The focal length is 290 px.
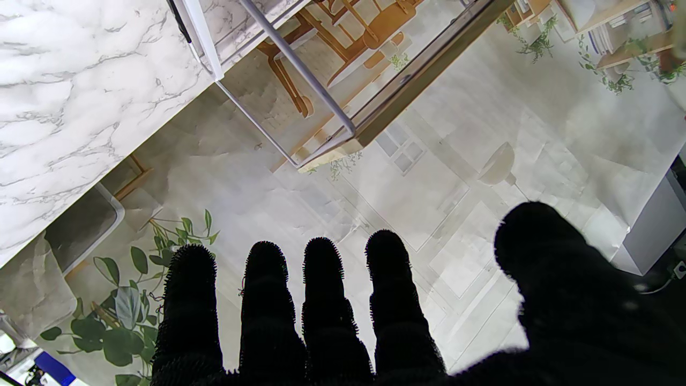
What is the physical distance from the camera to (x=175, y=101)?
1.309ft

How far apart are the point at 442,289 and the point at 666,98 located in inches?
44.13

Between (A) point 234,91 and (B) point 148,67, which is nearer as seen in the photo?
(B) point 148,67

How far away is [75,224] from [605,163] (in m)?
1.381

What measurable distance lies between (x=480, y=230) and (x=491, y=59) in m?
0.489

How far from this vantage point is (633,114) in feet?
3.136

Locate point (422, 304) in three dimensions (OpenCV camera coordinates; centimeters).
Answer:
(20.3, 25.6, 68.7)

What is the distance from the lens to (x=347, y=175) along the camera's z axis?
667 mm

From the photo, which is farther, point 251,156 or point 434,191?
point 434,191

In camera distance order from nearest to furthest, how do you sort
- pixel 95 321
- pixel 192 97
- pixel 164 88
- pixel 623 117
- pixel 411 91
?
1. pixel 411 91
2. pixel 164 88
3. pixel 192 97
4. pixel 95 321
5. pixel 623 117

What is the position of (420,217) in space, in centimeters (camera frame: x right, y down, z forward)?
(20.3, 5.2, 70.1)

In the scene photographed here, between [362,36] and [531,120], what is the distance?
52.8cm

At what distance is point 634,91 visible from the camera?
969mm

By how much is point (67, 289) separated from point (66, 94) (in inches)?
20.73

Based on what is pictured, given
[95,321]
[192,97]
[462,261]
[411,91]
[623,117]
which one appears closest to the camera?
[411,91]

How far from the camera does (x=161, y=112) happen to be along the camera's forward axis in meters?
0.394

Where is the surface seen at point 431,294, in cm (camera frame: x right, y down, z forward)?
(22.5, 23.4, 69.3)

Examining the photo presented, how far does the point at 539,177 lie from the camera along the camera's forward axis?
79.1 cm

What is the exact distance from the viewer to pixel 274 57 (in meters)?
0.652

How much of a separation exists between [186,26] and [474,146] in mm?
700

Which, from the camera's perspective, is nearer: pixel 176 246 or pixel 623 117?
pixel 176 246

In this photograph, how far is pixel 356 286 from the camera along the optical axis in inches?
25.88

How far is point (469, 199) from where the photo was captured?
73.7 centimetres
